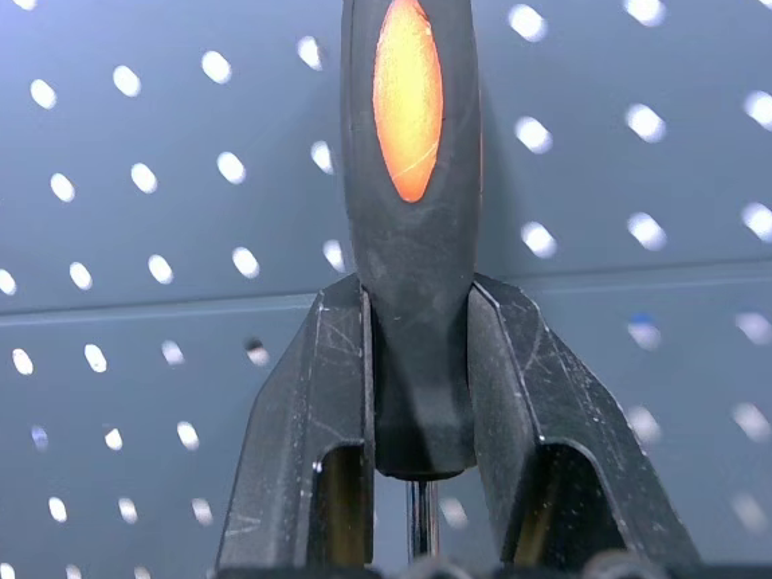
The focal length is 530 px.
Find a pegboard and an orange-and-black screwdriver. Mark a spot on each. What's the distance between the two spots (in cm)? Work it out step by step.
Pegboard: pixel (102, 143), depth ≈ 13.7 cm
Orange-and-black screwdriver: pixel (410, 143), depth ≈ 8.0 cm
Offset in the image plane ≈ 7.7 cm
Depth offset = 13.7 − 8.0 = 5.7 cm
Straight-line distance = √(offset in the image plane² + depth offset²) = √(7.7² + 5.7²) = 9.6 cm
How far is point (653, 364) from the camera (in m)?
0.131
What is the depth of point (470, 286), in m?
0.084
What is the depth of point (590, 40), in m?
0.121
